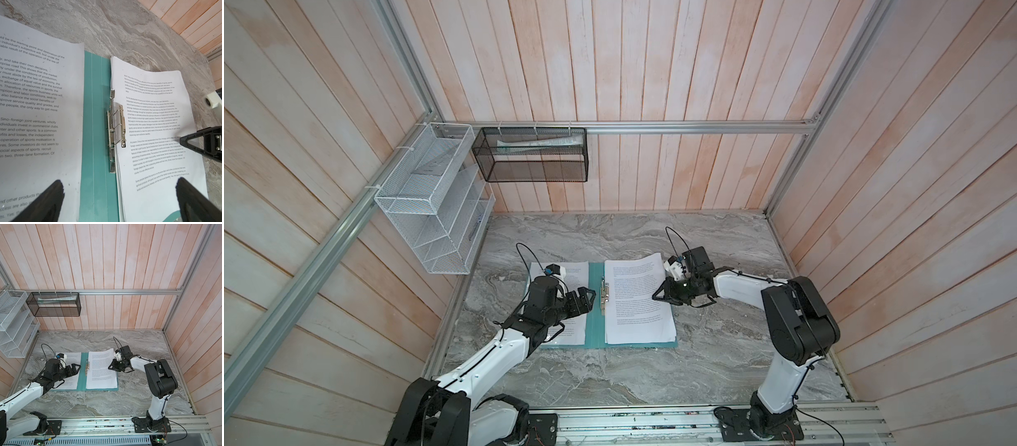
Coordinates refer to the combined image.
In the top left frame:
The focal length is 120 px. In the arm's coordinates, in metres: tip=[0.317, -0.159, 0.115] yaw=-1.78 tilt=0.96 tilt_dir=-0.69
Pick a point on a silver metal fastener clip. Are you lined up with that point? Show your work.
Silver metal fastener clip: pixel (116, 127)
Going straight down, the gripper lands at: (77, 175)
Gap right in the picture ~ 0.053 m
Gap up in the picture ~ 0.068 m
Picture right, in the arm's axes = (cos(yaw), sin(yaw)) = (cos(-1.78), sin(-1.78)) = (-0.208, -0.978)
Picture up, in the arm's axes = (-sin(yaw), cos(yaw)) = (0.978, -0.208)
Move = gap right * picture right + gap up * picture up = 0.053 * (-0.208, -0.978) + 0.068 * (0.978, -0.208) = (0.055, -0.066) m
Goal = tip + move = (0.317, -0.159) + (0.055, -0.066) = (0.372, -0.225) m
Distance to move = sqrt(0.055**2 + (-0.066)**2) = 0.086 m
Lined up (within 0.02 m)? 0.086 >= 0.02, so no
